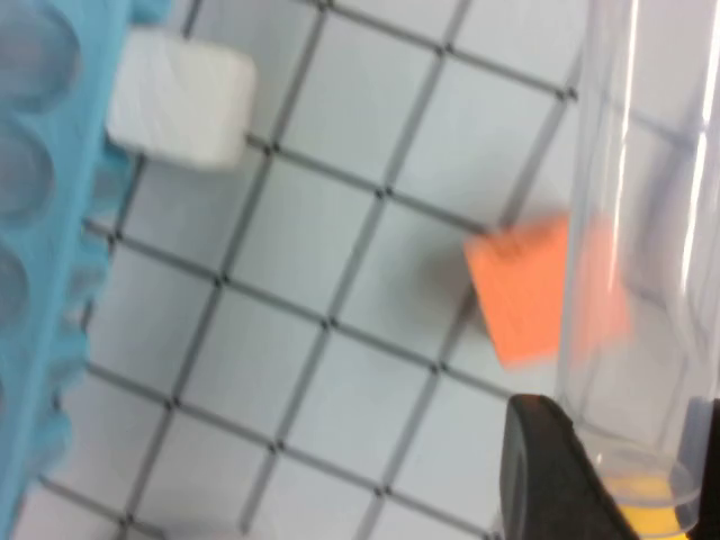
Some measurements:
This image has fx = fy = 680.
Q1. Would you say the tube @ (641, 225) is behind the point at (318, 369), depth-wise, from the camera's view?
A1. No.

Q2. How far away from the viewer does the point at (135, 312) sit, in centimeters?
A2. I'd say 27.0 cm.

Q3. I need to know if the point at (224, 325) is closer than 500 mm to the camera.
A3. Yes.

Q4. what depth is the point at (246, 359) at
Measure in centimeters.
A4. 26.6 cm or so.

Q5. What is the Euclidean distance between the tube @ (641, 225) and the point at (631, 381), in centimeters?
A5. It comes to 3.2 cm.

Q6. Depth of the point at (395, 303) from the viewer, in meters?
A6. 0.257 m, roughly.

